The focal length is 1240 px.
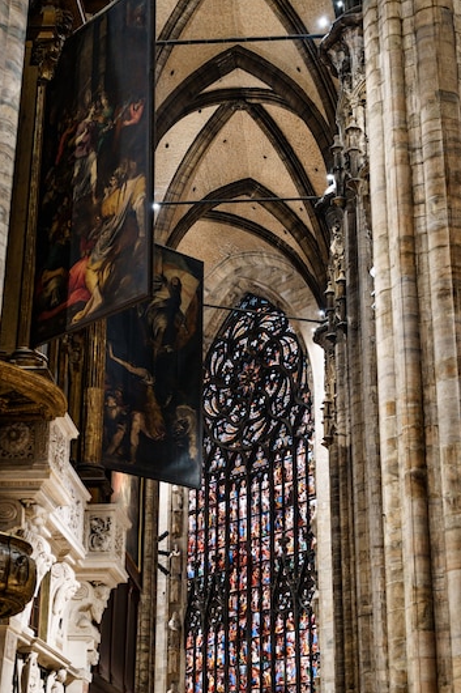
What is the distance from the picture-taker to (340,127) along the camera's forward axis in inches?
777

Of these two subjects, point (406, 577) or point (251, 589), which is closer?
point (406, 577)

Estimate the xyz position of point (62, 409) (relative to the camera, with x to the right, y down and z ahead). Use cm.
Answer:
(-145, 54, 1060)

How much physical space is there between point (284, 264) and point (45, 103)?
18832 mm

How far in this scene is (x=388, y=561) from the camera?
31.6 feet

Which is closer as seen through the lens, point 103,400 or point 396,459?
point 396,459

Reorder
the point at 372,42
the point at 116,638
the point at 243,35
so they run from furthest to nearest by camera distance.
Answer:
the point at 243,35, the point at 116,638, the point at 372,42

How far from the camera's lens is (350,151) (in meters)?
17.9

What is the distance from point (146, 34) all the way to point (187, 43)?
11.2m

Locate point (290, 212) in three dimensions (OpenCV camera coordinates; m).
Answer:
(1.40, -3.13, 28.89)

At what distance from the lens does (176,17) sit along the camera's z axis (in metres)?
24.5

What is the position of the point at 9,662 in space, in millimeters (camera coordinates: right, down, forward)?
(-1923, 2747, 10740)

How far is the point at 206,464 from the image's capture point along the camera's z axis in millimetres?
32064

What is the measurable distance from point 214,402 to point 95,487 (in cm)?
1772

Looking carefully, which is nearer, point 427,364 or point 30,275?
point 427,364

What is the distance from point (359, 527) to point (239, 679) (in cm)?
1252

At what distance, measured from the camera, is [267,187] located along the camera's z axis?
98.8 ft

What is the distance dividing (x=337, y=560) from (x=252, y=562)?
9.56 metres

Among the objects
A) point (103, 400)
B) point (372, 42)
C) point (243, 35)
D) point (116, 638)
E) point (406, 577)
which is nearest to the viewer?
point (406, 577)

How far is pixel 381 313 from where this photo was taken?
10424 mm

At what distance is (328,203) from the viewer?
72.0 ft

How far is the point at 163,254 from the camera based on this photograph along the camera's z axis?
1663cm

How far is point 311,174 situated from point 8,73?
15951 mm
